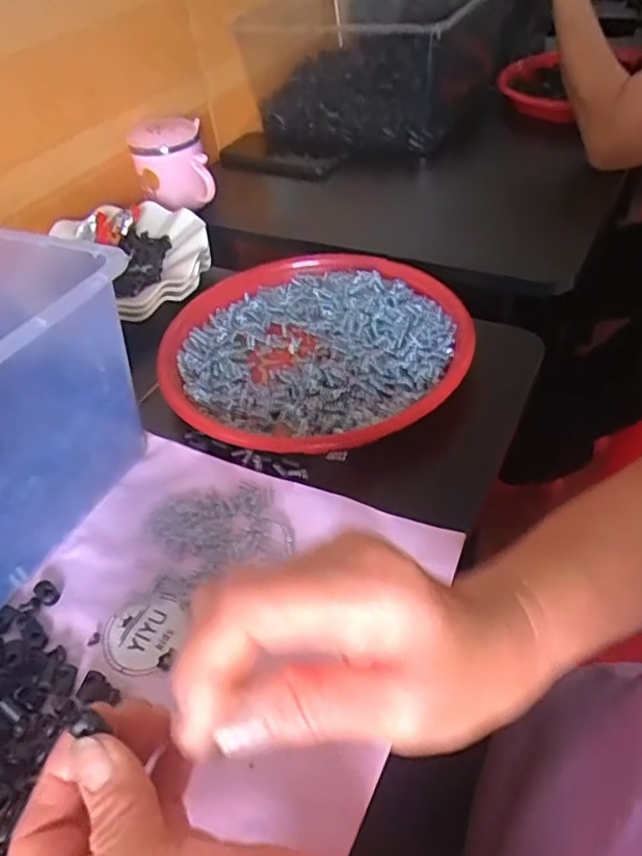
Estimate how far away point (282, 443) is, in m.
0.48
